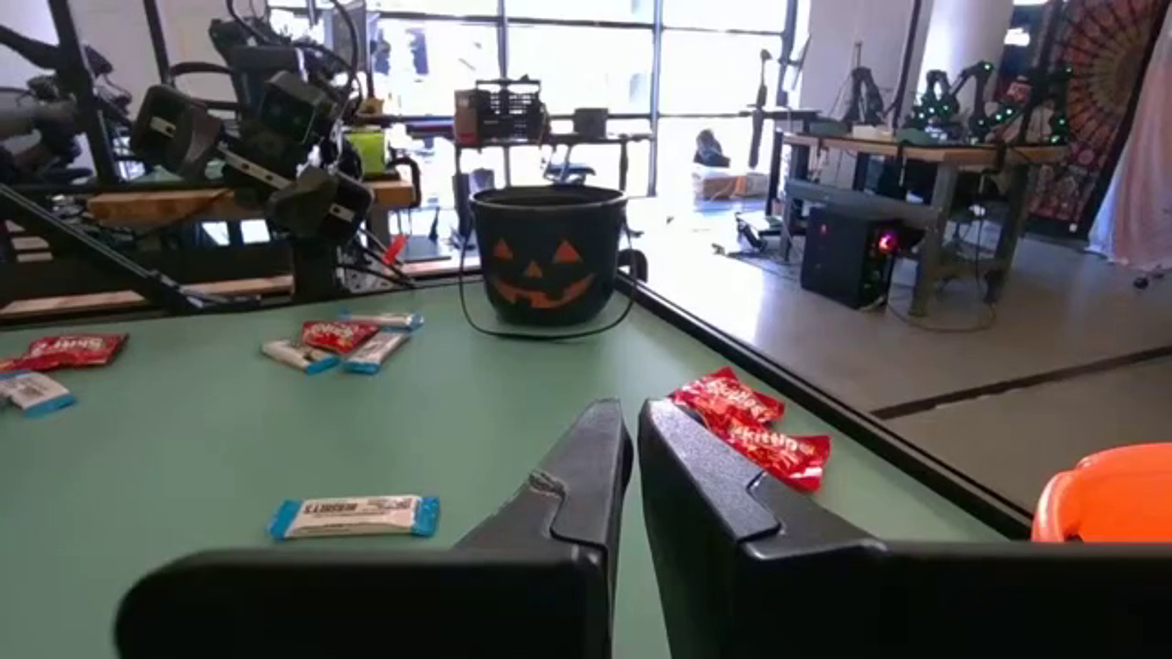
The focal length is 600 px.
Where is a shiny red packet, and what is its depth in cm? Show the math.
Pixel: (332, 335)
Edges: (303, 337), (368, 337)
Apparent span = 368 − 303 = 65 px
Physical span ≈ 6.0 cm
Depth = focal length × physical span ÷ apparent span = 600 × 6.0 ÷ 65 = 55.4 cm
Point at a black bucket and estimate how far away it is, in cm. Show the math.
Pixel: (552, 226)
Edges: (480, 255), (618, 255)
Apparent span = 618 − 480 = 138 px
Physical span ≈ 13.8 cm
Depth = focal length × physical span ÷ apparent span = 600 × 13.8 ÷ 138 = 60.0 cm
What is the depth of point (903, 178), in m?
3.19
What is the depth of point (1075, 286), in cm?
360.0
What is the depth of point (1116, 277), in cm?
378.9
